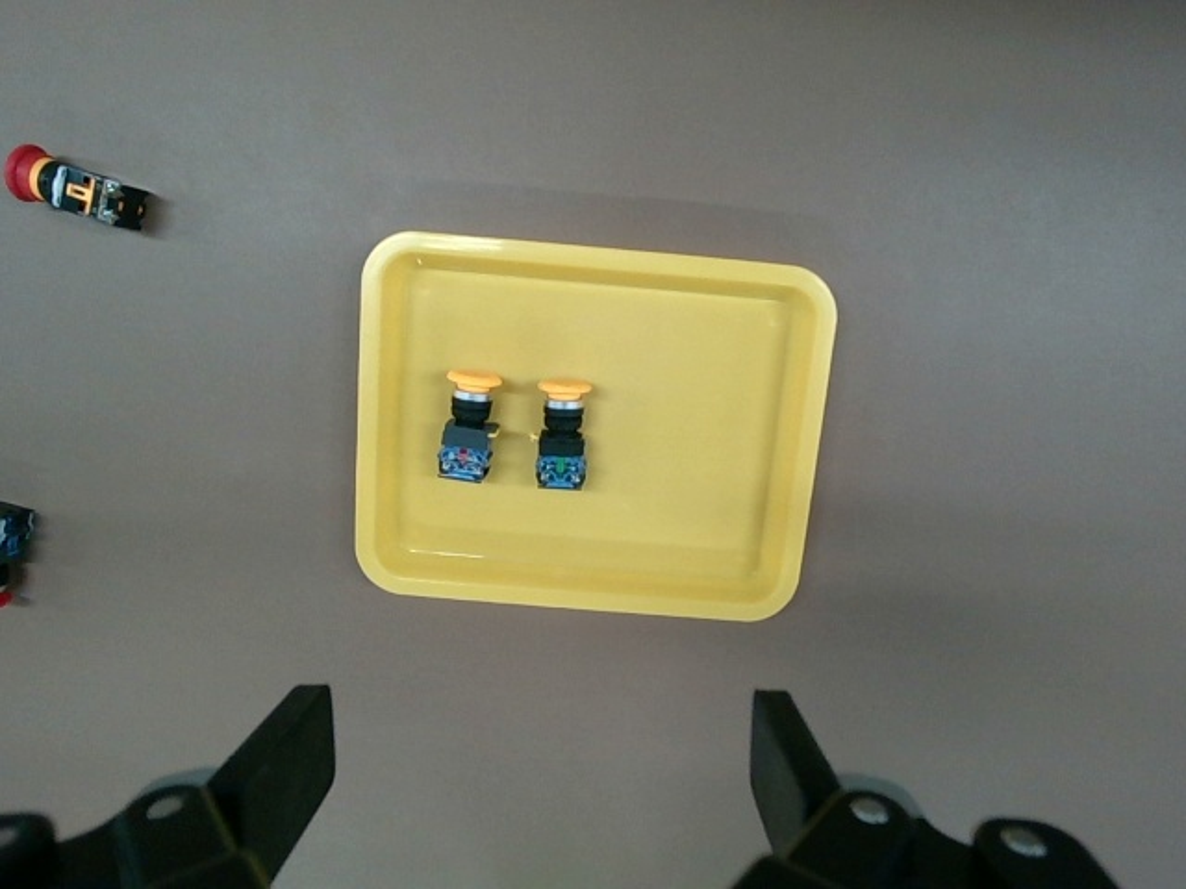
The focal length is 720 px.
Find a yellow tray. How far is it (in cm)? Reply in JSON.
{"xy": [595, 258], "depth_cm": 50.2}
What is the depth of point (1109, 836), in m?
0.61
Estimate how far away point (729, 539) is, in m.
0.56
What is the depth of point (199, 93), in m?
0.50
